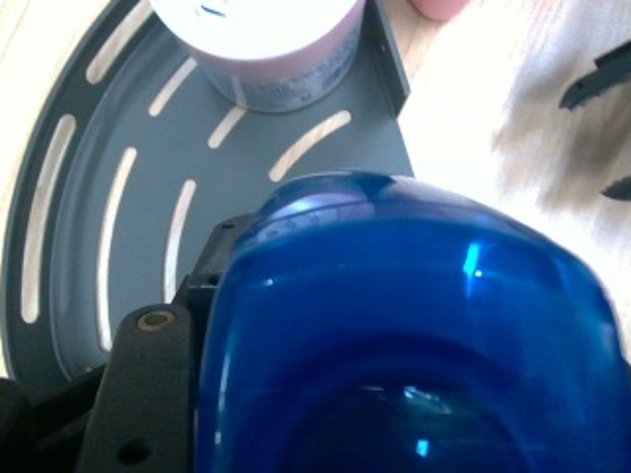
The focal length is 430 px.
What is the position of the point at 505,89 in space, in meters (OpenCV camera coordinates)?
(0.102, -0.079, 0.235)

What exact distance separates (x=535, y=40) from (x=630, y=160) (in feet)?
0.265

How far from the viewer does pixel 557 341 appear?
63 millimetres

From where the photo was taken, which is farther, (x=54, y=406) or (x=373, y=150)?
(x=373, y=150)

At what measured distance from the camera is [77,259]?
239 mm

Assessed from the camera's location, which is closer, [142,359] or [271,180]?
[142,359]

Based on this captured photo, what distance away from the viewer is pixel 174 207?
0.239m

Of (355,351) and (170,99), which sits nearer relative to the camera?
(355,351)

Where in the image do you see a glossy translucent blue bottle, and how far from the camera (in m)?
(409, 336), 0.064 m

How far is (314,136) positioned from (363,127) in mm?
27

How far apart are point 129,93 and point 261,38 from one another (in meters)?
0.113

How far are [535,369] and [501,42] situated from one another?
22.4 cm

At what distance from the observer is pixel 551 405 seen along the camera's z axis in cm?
6.2

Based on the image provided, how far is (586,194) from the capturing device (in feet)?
0.761

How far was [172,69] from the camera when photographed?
241mm

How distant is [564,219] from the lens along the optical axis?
0.761 feet

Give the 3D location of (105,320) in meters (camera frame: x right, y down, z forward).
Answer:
(-0.120, 0.048, 0.239)

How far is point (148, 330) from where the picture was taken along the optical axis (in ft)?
0.249
